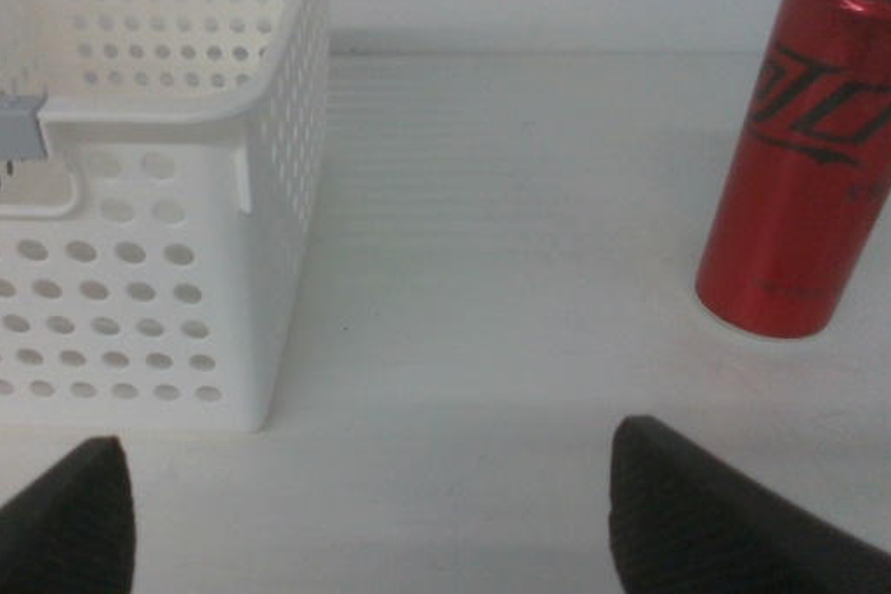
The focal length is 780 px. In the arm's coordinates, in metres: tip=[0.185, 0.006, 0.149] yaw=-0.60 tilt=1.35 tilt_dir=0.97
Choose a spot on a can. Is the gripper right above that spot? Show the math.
Can: at (806, 162)
Going straight down, the gripper lands: below the image
Gap right in the image ~ 0.155 m
Gap up in the image ~ 0.168 m
Image right, in the arm's axes = (cos(yaw), sin(yaw)) = (cos(-0.60), sin(-0.60)) = (0.825, -0.565)
Image up, in the arm's axes = (-sin(yaw), cos(yaw)) = (0.565, 0.825)
Move = gap right * image right + gap up * image up = 0.155 * (0.825, -0.565) + 0.168 * (0.565, 0.825) = (0.223, 0.051) m
Goal = tip + move = (0.185, 0.006) + (0.223, 0.051) = (0.408, 0.057) m
Length of the move = sqrt(0.223**2 + 0.051**2) = 0.229 m
Lined up (within 0.02 m)? 0.229 >= 0.02, so no
